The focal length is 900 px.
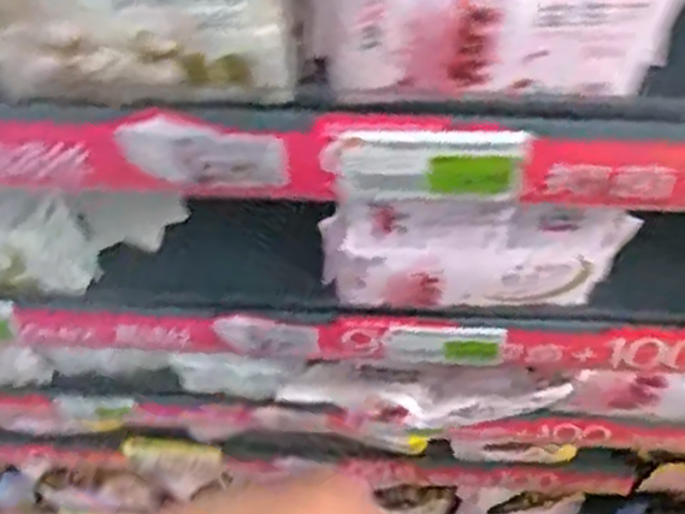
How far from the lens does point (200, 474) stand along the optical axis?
1070 millimetres

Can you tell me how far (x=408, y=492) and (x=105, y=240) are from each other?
25.61 inches

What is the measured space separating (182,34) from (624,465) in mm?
847

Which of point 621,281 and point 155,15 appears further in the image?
point 621,281

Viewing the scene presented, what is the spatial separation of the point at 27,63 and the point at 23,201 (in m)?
0.208

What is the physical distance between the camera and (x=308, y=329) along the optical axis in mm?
621

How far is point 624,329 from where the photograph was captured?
613 mm

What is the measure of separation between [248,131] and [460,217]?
175 mm

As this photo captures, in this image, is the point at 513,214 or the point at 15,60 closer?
the point at 15,60

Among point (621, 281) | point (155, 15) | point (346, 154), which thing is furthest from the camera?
point (621, 281)

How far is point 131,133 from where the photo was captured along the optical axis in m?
0.399

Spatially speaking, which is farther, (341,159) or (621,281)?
(621,281)

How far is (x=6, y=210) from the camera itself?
1.829 ft

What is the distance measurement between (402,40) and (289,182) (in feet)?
0.306

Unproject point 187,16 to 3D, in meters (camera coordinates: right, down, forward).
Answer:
(-0.058, -0.089, 0.348)

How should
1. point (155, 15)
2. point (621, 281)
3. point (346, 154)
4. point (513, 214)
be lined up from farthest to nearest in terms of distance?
point (621, 281), point (513, 214), point (346, 154), point (155, 15)

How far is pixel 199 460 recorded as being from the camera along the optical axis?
1.069 meters

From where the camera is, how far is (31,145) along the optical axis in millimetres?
410

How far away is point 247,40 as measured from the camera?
1.184 feet

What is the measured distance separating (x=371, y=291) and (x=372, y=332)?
0.047 metres

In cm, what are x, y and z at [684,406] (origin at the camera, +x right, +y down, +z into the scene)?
(27.4, 12.1, 72.2)

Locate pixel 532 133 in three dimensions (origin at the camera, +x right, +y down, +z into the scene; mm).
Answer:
(81, -51, 393)

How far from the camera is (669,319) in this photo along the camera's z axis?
1.975ft
